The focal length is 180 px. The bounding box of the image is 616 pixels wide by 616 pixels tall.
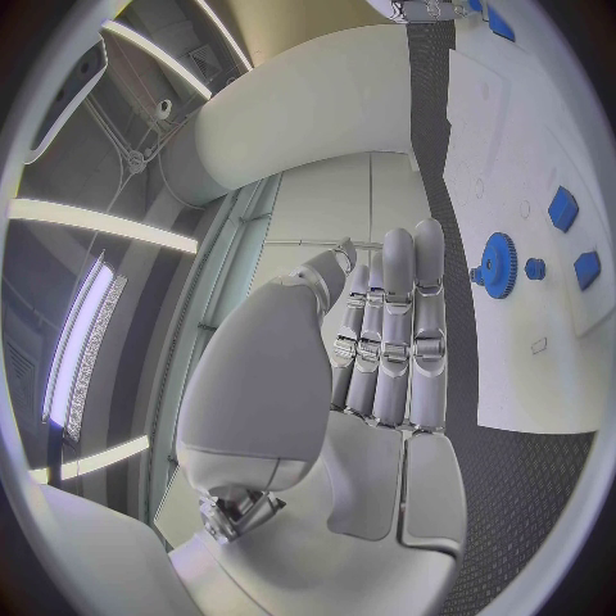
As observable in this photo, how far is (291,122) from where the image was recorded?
100.6 centimetres

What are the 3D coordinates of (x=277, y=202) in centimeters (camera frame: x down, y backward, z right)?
(-81.3, -151.8, -31.1)

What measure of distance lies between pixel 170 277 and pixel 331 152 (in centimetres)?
169.1

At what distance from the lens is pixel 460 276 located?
249 millimetres

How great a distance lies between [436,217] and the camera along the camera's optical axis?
336 mm

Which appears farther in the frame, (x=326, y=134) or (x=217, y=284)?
(x=217, y=284)

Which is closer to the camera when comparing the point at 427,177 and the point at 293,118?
the point at 427,177

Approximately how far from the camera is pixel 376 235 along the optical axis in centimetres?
109.6

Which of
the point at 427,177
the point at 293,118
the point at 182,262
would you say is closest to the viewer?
the point at 427,177

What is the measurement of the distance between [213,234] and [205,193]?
380mm

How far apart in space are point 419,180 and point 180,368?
236.0cm

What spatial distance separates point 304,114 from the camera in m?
0.95

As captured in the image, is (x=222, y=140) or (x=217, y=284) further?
(x=217, y=284)

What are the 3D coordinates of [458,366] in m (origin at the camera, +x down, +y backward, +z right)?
(0.087, -0.255, 0.282)

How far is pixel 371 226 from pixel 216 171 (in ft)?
4.80

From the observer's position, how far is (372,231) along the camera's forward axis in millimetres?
1112

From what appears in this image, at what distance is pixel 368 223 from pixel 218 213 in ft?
5.19

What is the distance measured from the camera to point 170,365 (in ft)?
3.70

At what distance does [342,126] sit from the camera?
1.00 metres

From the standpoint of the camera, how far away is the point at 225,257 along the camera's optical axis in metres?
1.81

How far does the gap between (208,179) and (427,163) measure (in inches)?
72.00

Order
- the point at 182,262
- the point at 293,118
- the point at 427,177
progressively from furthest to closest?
the point at 182,262 → the point at 293,118 → the point at 427,177

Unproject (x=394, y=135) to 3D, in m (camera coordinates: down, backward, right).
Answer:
(-1.040, -0.967, 0.626)
